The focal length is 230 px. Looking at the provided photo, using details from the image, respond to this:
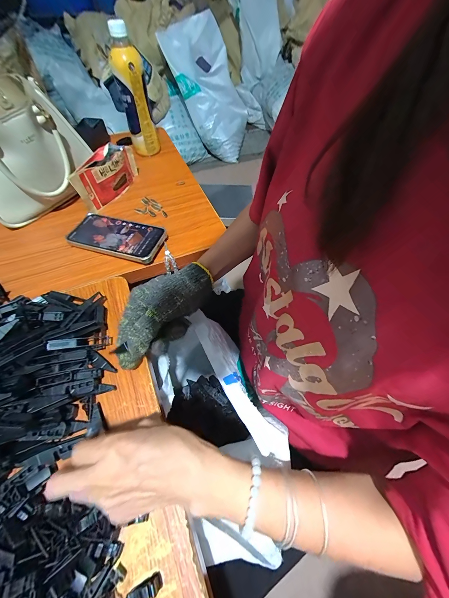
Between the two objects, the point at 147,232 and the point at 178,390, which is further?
the point at 178,390

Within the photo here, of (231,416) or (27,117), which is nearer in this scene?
(27,117)

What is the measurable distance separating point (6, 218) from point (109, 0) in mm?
1965

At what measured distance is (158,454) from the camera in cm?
19.6

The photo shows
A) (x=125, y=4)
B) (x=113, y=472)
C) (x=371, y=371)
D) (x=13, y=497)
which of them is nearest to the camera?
(x=371, y=371)

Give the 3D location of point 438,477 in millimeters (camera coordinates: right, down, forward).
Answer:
(145, 121, 157)

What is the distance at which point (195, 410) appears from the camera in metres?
0.50

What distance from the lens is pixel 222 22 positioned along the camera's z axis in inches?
60.76

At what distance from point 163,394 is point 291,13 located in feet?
8.60

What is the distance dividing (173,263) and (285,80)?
1.83m

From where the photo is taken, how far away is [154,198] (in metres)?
0.50

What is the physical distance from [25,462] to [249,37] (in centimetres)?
246.0

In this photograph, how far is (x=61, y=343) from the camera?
285 millimetres

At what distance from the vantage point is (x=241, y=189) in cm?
124.4

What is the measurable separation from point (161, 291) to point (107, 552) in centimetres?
25.6

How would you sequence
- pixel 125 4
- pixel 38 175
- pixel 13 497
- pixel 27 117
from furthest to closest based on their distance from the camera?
pixel 125 4
pixel 38 175
pixel 27 117
pixel 13 497

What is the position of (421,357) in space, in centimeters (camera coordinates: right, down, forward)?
(10.2, 3.1, 12.1)

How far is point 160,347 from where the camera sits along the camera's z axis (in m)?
0.29

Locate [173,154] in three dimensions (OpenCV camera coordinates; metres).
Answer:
(-0.129, -0.369, 0.593)

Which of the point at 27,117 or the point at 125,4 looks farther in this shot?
the point at 125,4

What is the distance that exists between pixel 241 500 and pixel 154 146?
68.3 cm

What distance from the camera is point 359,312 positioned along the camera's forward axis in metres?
0.14

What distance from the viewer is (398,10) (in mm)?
128
